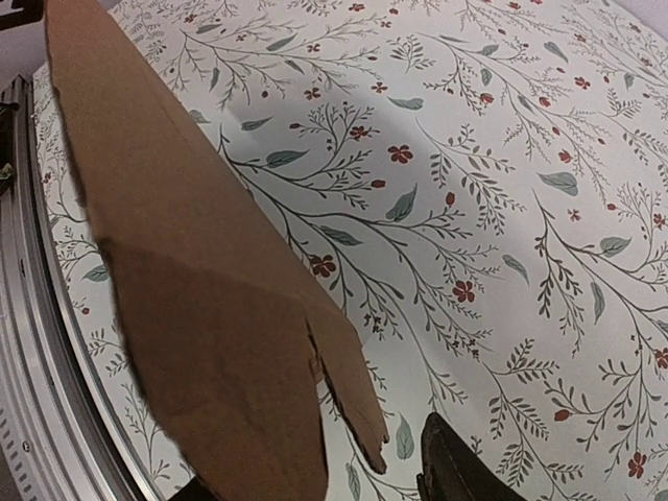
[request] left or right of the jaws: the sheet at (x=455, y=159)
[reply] right
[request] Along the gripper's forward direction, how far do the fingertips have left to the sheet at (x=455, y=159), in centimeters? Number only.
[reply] 17.8
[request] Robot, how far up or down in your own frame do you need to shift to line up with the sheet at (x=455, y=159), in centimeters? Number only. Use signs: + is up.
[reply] 4.5
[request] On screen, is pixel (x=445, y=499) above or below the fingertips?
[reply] below
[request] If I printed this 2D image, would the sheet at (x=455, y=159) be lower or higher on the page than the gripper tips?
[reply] higher
